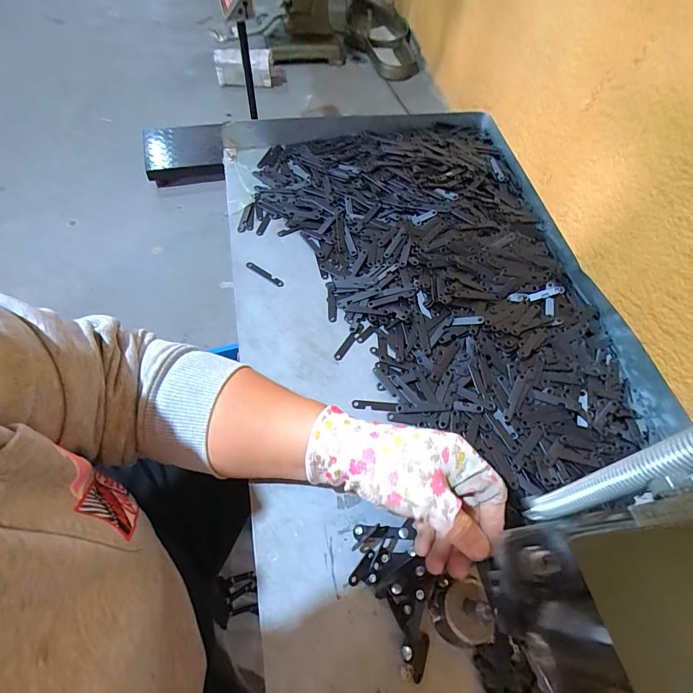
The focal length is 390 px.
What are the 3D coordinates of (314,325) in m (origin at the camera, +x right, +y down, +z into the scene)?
(-0.034, -0.023, 0.418)

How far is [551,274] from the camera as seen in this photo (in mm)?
436

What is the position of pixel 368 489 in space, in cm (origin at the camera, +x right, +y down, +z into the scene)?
(1.5, 10.0, 27.0)

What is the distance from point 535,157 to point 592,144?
10.30 inches

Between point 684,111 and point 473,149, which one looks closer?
point 473,149

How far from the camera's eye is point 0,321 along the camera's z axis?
0.757ft

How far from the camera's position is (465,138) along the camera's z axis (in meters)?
0.568

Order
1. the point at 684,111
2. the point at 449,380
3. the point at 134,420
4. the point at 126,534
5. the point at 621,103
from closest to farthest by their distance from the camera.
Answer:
the point at 126,534 < the point at 134,420 < the point at 449,380 < the point at 684,111 < the point at 621,103

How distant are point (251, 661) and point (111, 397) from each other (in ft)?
1.542

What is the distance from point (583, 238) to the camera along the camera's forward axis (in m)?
1.323

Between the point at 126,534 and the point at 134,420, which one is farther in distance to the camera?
the point at 134,420

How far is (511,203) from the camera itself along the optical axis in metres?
0.499

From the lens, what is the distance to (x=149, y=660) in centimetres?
24.1

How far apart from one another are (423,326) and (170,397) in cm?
25.3

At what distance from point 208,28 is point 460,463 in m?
2.459

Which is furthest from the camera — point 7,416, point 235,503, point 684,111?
point 684,111

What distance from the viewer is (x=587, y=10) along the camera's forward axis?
1177mm

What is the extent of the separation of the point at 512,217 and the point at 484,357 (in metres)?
0.206

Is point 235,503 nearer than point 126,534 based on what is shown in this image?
No

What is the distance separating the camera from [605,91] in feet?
3.886

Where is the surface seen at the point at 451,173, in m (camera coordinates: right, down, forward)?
(0.136, -0.226, 0.503)

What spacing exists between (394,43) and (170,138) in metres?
1.449

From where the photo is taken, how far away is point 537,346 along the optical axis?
15.41 inches
